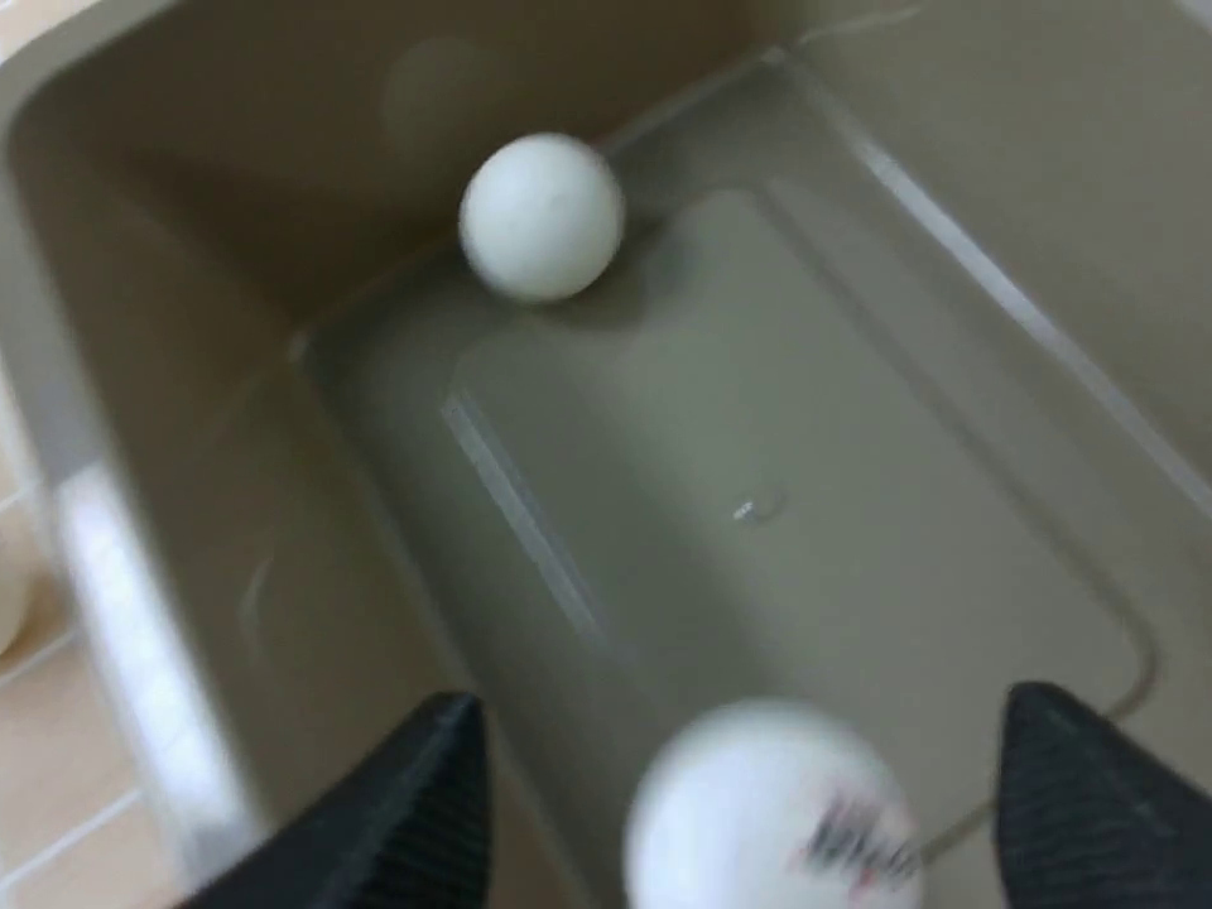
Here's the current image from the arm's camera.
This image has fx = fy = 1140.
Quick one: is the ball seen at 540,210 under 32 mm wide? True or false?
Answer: false
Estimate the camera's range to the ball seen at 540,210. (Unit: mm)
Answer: 279
